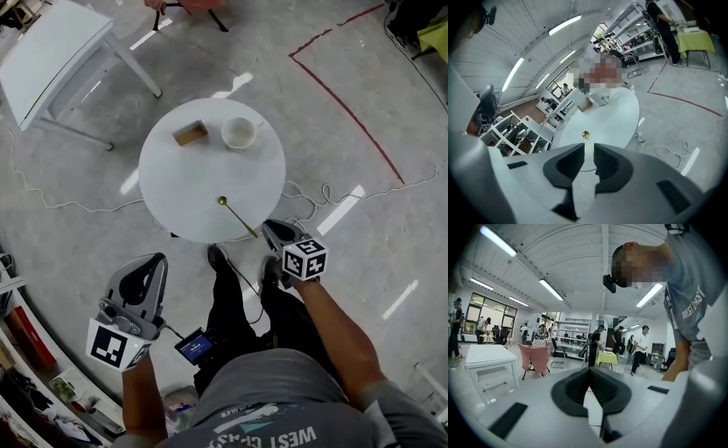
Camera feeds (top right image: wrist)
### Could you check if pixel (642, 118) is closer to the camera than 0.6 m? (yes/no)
No.

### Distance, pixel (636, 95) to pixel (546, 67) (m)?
3.788 m.

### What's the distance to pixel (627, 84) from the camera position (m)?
1.472 m.

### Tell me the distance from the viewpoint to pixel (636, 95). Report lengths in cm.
108.7 cm.

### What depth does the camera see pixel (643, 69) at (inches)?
53.7 in.

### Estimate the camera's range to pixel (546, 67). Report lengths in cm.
257.7 cm.

